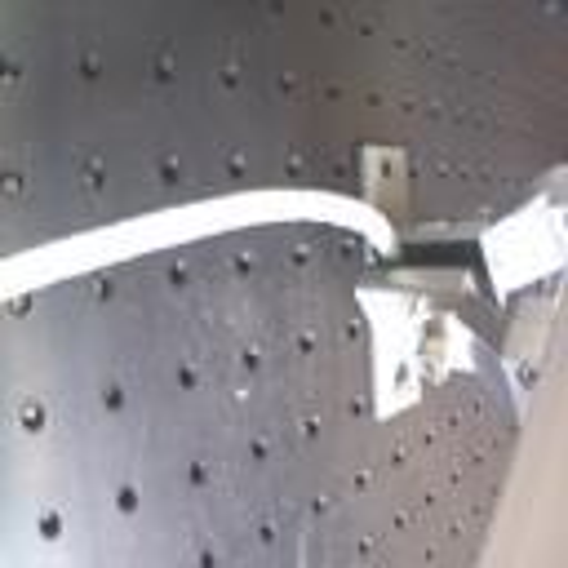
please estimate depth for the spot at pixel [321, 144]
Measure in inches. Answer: 7.2 in
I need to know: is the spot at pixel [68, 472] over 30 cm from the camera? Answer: no
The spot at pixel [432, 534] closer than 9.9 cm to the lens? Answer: no
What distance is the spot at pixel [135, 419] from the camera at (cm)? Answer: 13.6 cm
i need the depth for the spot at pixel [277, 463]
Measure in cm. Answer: 16.7 cm
